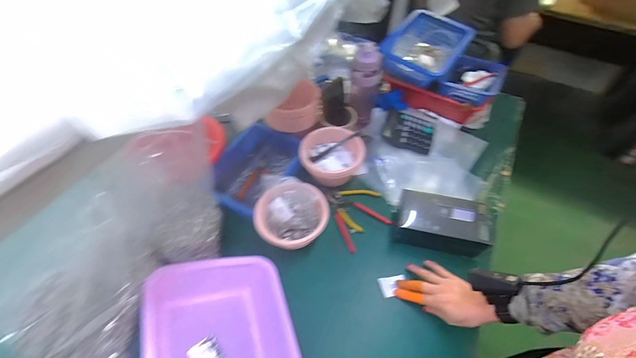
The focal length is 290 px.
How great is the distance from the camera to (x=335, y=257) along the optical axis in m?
0.649

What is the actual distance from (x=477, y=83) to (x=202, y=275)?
93.7 centimetres

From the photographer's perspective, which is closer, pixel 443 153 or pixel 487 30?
pixel 443 153

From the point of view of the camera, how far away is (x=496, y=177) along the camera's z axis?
2.577ft

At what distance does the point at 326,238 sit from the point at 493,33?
1.203m

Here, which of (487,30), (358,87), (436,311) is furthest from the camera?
(487,30)

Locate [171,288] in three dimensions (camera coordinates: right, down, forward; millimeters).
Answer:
(-249, 185, 487)

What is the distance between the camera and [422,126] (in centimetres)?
86.0

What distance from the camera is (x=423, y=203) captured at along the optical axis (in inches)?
25.10

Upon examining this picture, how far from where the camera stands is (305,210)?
2.089 feet

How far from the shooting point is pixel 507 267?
1823 millimetres

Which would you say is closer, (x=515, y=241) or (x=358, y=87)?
(x=358, y=87)

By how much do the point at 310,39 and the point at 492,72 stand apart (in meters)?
0.835

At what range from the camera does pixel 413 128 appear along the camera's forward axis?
2.782 feet

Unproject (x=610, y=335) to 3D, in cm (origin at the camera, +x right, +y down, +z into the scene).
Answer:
(22.6, 12.1, 22.2)

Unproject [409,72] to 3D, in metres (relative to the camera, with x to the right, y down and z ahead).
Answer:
(0.269, -0.312, 0.847)

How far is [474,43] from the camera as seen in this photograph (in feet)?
3.953

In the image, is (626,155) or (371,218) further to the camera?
(626,155)

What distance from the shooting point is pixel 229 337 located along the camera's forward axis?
520 mm

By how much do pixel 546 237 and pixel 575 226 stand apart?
160 mm

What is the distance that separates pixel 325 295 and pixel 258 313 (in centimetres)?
14.7

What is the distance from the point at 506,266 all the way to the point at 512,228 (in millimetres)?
253

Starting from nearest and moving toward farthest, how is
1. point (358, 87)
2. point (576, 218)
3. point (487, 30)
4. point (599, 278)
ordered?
point (599, 278), point (358, 87), point (487, 30), point (576, 218)
